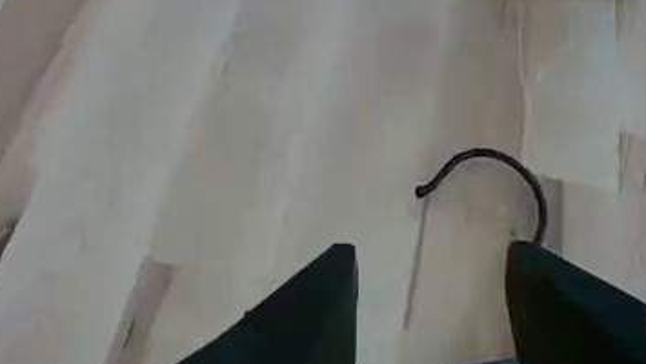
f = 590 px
Question: Say the depth of point (524,171). Use a full sentence.
Answer: The distance between the camera and point (524,171) comes out to 23.5 centimetres.

Question: For point (295,321) and point (230,170), whose distance to the camera is larger? Use a full sentence.
Answer: Of point (295,321) and point (230,170), the more remote from the camera is point (230,170).

Question: Can you tell if point (275,86) is more than 47 centimetres away from the camera?
Answer: No

Question: how much deeper in the frame is point (221,117) than point (364,346)
Use a full sentence.
Answer: The extra depth of point (221,117) over point (364,346) is 3.1 centimetres.

Question: Distance of point (213,202) from the lens? Use a full sentence.
Answer: Point (213,202) sits 22.0 centimetres from the camera.

Question: Tell me the distance between point (221,117) and point (524,171). Use a full sentence.
Answer: Taking depth into account, point (221,117) and point (524,171) are 12.4 centimetres apart.

